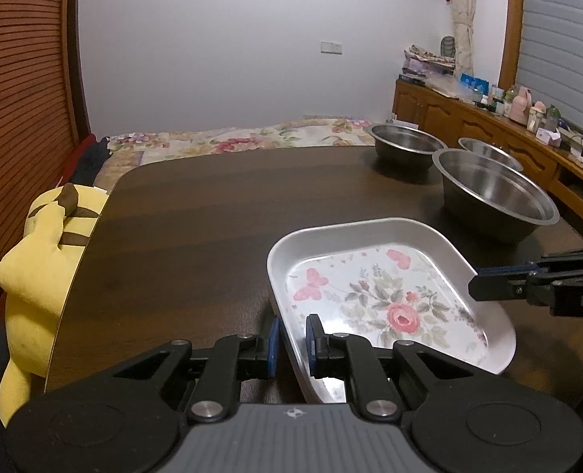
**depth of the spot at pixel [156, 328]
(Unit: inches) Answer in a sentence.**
The depth of the spot at pixel [156, 328] is 7.2 inches.

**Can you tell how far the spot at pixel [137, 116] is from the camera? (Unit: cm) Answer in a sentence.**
From the viewpoint of this photo, the spot at pixel [137, 116] is 181.0 centimetres away.

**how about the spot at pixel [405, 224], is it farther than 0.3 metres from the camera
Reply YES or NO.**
NO

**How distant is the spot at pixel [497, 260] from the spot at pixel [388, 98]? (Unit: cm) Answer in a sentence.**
Going straight from the spot at pixel [388, 98] to the spot at pixel [497, 260] covers 232.9 centimetres.

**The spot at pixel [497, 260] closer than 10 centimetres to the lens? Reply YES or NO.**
NO

